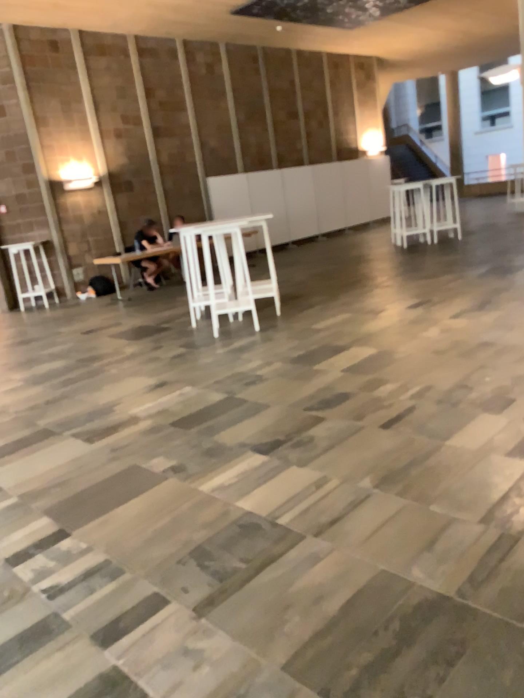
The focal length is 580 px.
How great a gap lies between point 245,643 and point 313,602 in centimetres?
28

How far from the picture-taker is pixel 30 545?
2.71m

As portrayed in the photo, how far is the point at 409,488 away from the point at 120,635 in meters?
1.42

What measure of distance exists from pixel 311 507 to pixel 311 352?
2427mm

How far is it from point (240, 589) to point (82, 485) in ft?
4.55

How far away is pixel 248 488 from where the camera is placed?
2.93 m

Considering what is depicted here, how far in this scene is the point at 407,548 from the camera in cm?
229

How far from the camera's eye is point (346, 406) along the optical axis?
12.4 feet

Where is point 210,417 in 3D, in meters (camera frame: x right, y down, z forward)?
(-0.35, 0.52, 3.94)

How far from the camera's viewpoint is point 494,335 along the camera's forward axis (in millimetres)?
4707

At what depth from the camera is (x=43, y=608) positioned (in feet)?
7.40

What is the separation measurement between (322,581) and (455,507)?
723 millimetres

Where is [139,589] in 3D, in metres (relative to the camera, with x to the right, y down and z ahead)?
(-0.48, 0.98, 2.29)

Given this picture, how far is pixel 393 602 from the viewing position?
201 cm

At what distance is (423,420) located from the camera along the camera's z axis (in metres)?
3.43

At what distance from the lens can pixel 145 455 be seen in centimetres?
350

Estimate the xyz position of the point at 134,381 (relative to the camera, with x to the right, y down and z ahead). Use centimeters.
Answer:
(-108, 34, 489)

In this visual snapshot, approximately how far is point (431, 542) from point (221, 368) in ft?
9.40

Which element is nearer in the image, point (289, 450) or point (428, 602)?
point (428, 602)
